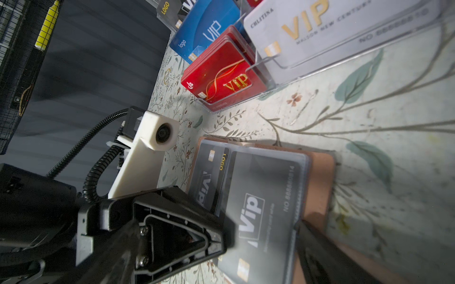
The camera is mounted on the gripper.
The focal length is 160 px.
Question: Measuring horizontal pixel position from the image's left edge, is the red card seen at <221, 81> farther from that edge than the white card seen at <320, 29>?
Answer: no

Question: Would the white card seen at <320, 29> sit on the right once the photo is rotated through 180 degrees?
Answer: no

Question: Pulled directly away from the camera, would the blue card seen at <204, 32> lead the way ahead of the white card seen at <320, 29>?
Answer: yes

